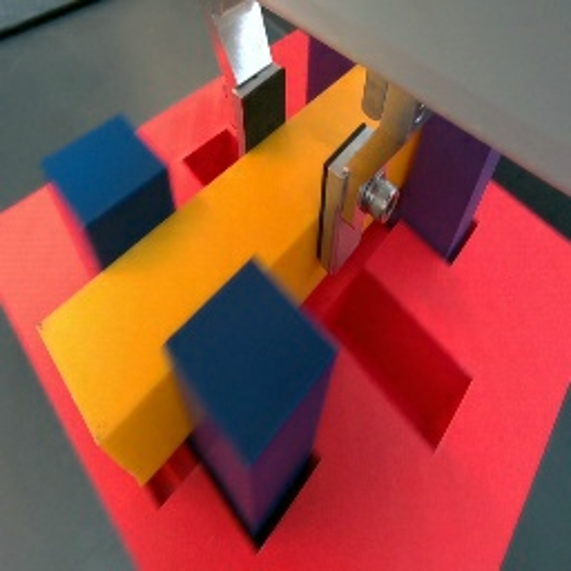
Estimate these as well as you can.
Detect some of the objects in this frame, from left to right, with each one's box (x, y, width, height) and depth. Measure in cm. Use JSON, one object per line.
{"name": "blue purple block", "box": [42, 116, 132, 152], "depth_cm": 10.6}
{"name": "blue purple block", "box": [167, 261, 170, 274], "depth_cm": 8.7}
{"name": "blue purple block", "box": [399, 116, 101, 143], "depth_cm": 15.8}

